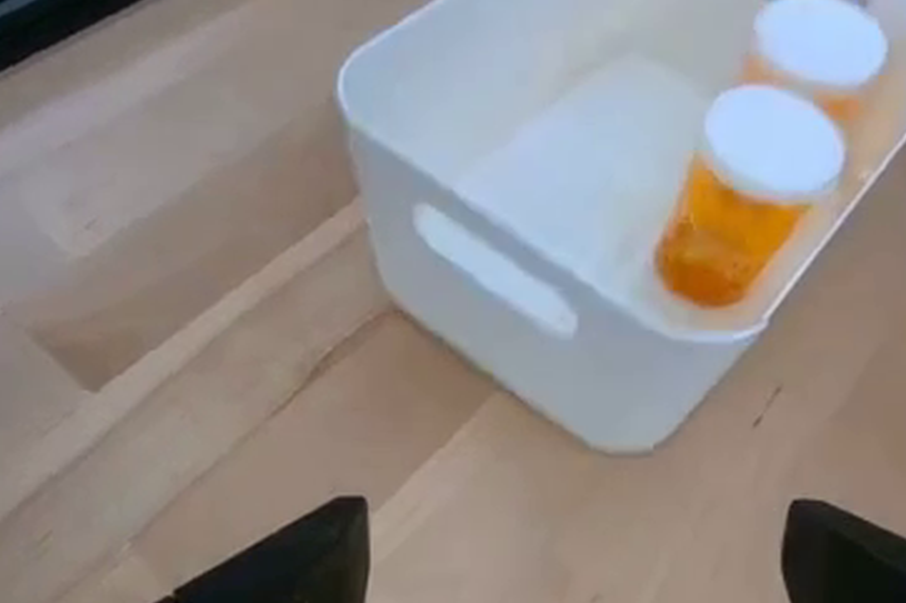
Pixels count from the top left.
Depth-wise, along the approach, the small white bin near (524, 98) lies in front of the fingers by 9.8 inches.
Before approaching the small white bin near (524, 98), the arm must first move 0.1 inches left and 2.4 inches up.
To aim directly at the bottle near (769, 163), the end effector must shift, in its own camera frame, up.
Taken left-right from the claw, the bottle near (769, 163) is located 2.8 inches right.
